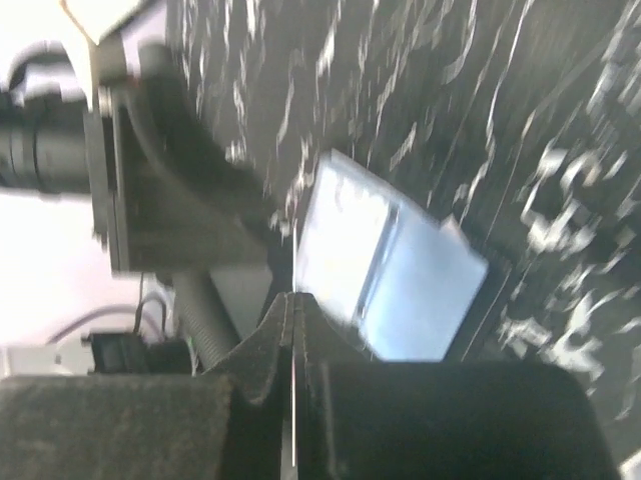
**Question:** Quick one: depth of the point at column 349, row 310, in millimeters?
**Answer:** Its depth is about 285 mm.

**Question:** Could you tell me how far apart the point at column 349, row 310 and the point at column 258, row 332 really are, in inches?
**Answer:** That's roughly 7.4 in.

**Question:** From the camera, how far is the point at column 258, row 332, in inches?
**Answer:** 4.0 in from the camera.

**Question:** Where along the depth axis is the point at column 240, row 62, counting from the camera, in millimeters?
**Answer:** I'd say 408 mm.

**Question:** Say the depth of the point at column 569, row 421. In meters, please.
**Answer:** Its depth is about 0.031 m.

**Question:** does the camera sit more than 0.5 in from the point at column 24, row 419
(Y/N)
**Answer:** Y

